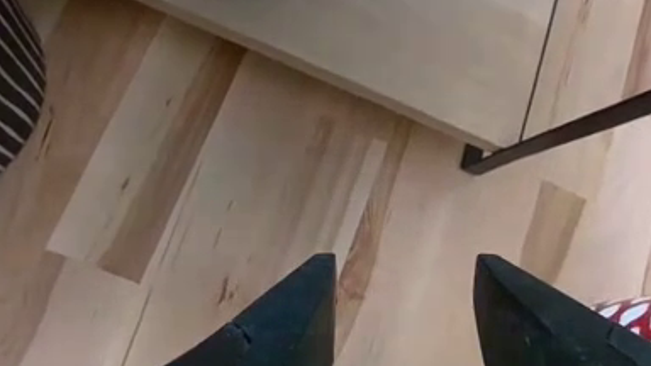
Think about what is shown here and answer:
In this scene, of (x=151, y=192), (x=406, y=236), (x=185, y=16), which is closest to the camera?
(x=185, y=16)

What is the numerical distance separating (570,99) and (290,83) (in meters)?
0.17

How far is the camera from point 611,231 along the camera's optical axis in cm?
31.8

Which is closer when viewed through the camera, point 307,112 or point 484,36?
point 484,36

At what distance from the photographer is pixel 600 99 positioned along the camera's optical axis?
33.3 cm

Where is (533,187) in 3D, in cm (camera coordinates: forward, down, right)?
(31.2, 0.2, 12.1)

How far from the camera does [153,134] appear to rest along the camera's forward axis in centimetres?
27.4

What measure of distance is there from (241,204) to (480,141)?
0.12 m

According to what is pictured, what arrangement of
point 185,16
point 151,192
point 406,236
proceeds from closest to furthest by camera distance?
1. point 185,16
2. point 151,192
3. point 406,236

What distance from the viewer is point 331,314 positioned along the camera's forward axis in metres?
0.09

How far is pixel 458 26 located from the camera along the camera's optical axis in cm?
26.7

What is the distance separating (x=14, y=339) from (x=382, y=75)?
20.0cm

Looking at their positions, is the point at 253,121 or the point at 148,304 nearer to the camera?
the point at 148,304

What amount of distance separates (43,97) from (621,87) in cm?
32.9

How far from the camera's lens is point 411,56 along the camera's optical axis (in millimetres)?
259

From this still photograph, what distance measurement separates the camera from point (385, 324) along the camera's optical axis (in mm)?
280

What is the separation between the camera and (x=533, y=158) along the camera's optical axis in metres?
0.32

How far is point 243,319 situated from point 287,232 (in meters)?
0.20

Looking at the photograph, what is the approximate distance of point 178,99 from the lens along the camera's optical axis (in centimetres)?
28.0

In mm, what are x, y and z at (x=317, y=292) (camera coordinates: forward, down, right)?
(85, 17, -1)

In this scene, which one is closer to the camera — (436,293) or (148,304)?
(148,304)

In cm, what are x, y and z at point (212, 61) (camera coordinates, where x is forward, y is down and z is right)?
(28.6, -6.2, -5.7)

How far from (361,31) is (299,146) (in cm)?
6.8
